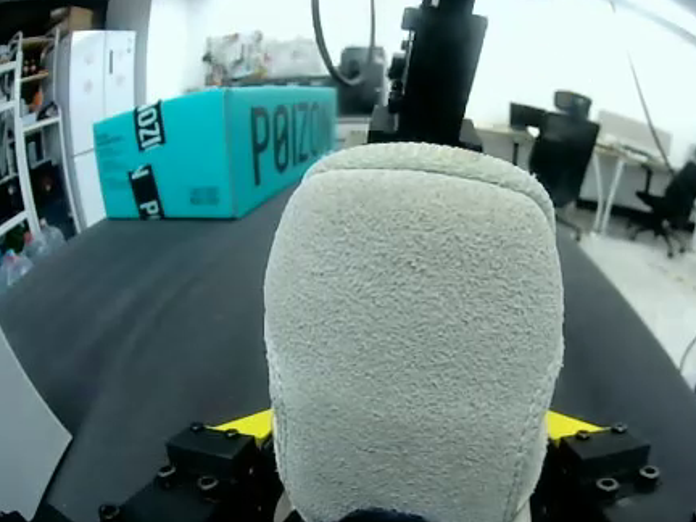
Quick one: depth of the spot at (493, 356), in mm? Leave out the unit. 56
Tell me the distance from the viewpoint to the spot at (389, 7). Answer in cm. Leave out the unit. 243
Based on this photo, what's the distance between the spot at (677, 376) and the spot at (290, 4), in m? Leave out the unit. 3.65
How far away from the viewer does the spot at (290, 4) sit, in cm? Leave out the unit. 259
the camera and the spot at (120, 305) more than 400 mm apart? no
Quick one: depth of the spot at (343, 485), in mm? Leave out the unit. 59
